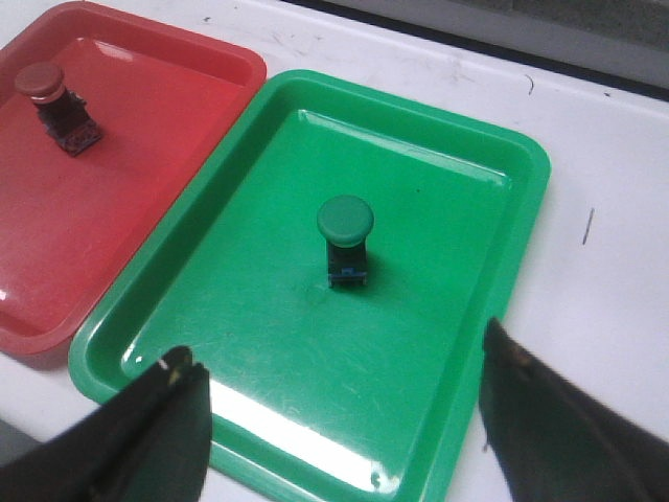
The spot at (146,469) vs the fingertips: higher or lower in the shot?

The spot at (146,469) is lower in the shot.

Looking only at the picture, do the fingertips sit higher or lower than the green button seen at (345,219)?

In the picture, the fingertips appear lower than the green button seen at (345,219).

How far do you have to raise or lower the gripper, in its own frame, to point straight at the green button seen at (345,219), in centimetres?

Move 4 cm down.

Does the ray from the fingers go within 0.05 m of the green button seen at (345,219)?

Yes.

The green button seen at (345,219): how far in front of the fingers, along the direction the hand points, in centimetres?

About 22 cm.

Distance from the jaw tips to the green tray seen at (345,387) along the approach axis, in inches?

8 in or so.

